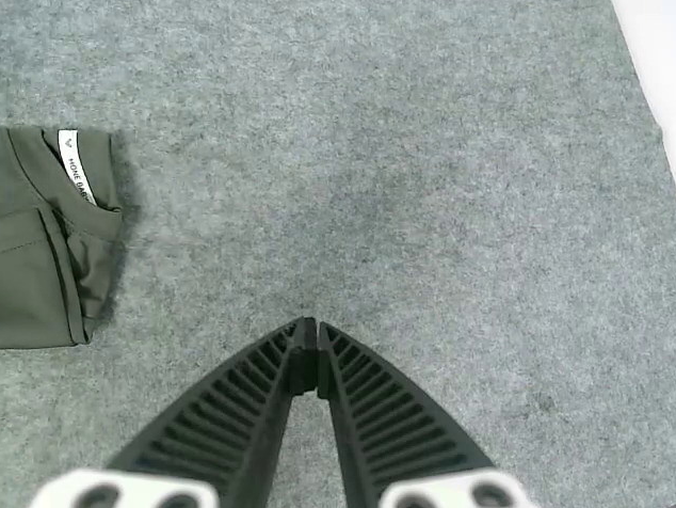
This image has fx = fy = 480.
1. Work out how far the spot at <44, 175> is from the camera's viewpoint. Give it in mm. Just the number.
297
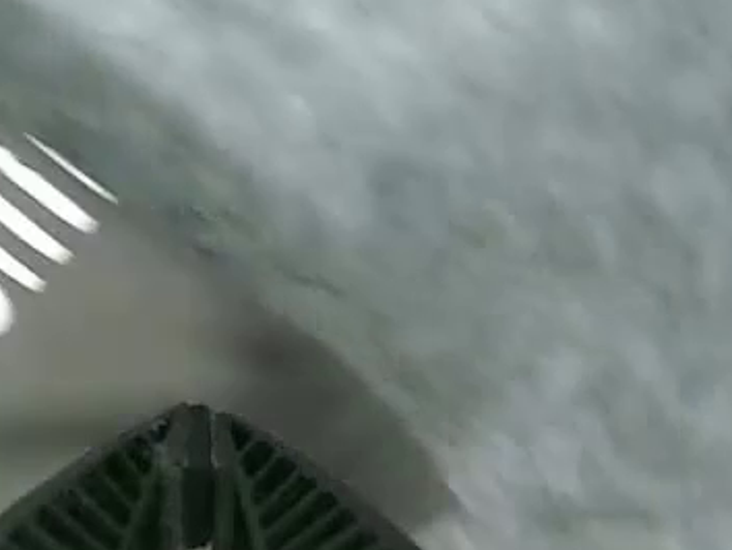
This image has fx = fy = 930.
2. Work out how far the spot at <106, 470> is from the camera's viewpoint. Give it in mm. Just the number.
115
